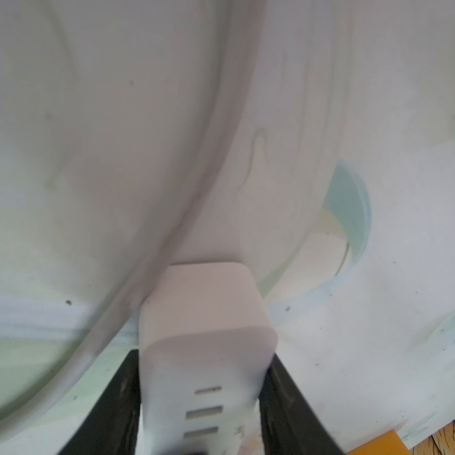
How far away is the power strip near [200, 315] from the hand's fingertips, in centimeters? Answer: 3.4 centimeters.
